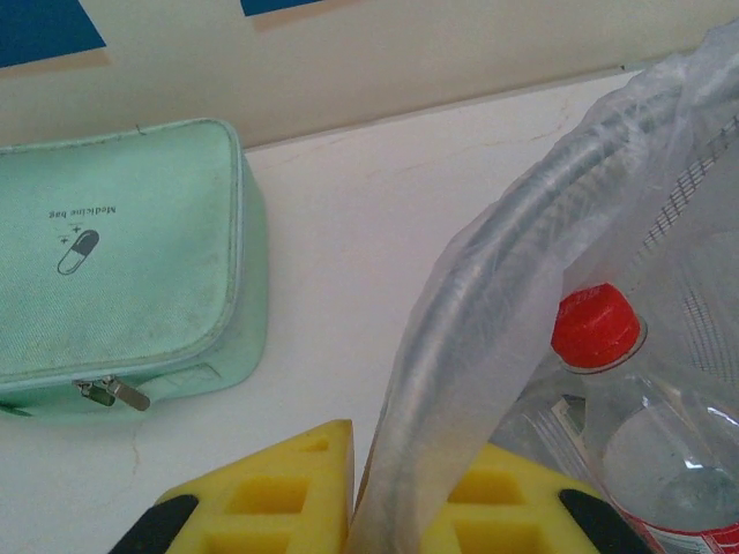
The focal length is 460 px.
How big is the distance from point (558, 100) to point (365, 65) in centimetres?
21.6

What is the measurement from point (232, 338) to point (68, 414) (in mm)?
147

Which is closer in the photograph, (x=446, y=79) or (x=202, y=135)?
(x=202, y=135)

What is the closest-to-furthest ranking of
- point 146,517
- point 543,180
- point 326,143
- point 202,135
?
point 146,517
point 543,180
point 202,135
point 326,143

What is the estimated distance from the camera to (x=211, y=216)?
1.131ft

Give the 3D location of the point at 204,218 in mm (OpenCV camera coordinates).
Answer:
(-126, -44, 344)

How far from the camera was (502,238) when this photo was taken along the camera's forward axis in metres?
0.089

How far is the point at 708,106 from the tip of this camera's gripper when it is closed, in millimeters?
111

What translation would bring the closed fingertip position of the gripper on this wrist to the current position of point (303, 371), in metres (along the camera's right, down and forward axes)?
(-0.057, 0.043, 0.279)

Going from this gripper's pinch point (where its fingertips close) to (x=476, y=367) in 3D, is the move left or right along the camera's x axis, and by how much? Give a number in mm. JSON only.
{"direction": "right", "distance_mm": 17}

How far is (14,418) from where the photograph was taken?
0.370m

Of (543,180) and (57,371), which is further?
(57,371)

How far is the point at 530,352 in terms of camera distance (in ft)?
0.287

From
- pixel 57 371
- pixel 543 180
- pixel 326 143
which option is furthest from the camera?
pixel 326 143

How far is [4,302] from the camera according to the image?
0.324 metres

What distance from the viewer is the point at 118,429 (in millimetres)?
360

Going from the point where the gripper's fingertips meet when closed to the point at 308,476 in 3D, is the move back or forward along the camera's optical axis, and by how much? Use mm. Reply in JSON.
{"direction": "back", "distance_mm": 24}

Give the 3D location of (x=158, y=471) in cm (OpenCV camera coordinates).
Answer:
(-16.1, 14.9, 34.3)

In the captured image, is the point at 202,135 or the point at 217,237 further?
the point at 202,135

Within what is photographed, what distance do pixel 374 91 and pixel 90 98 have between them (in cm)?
28.4

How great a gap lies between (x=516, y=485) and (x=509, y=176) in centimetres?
42.5

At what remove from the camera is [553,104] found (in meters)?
0.496

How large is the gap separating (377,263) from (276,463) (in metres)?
0.347

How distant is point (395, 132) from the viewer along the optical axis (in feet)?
1.618

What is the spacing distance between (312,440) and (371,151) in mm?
432

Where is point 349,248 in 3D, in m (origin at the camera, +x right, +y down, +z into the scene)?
(-0.020, -0.026, 0.426)

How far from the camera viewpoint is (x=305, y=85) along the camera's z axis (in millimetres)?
474
